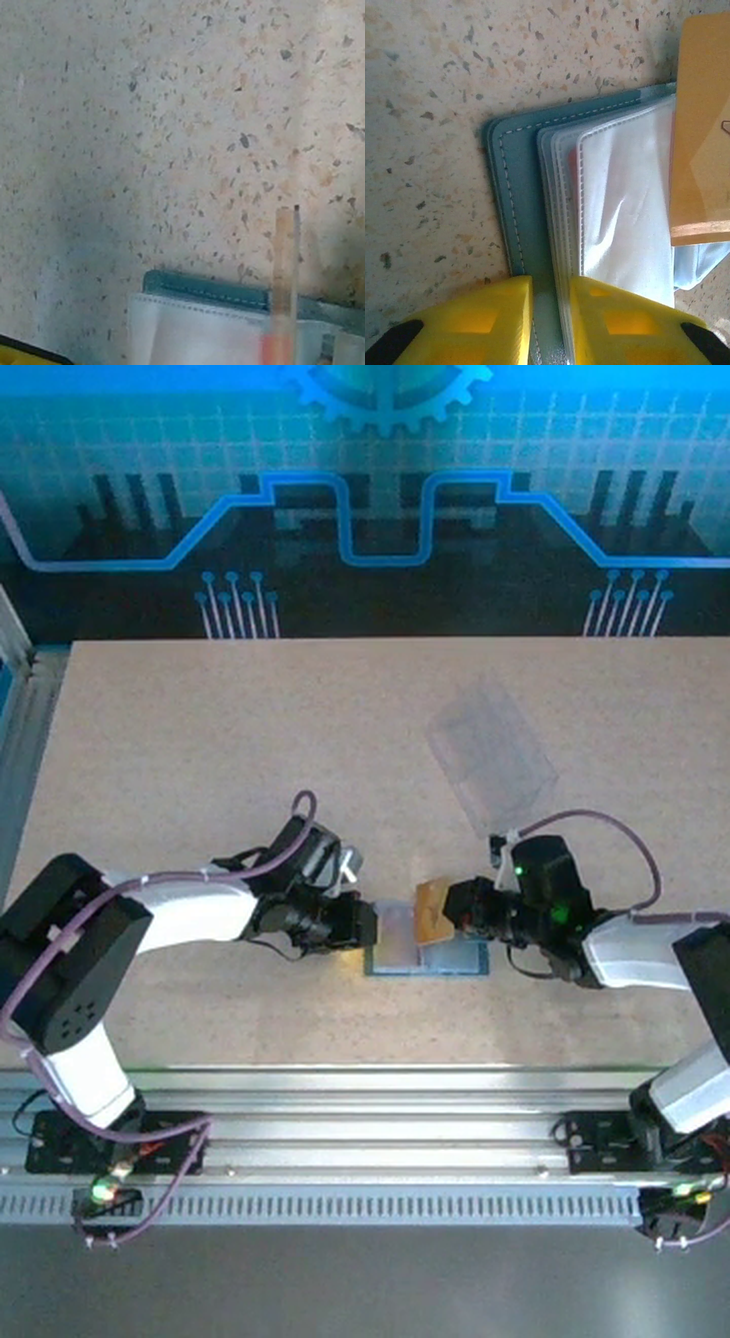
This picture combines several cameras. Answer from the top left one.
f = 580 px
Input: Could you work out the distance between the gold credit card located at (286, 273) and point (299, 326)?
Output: 18 millimeters
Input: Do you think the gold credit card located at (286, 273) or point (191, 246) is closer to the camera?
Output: the gold credit card located at (286, 273)
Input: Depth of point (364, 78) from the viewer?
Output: 128 millimeters
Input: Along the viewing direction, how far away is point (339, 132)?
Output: 133 millimeters
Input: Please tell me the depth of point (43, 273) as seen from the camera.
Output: 271 millimeters
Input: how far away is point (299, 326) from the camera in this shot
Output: 125 millimeters
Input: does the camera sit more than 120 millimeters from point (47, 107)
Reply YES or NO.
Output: YES
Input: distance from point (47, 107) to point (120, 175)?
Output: 85 millimeters
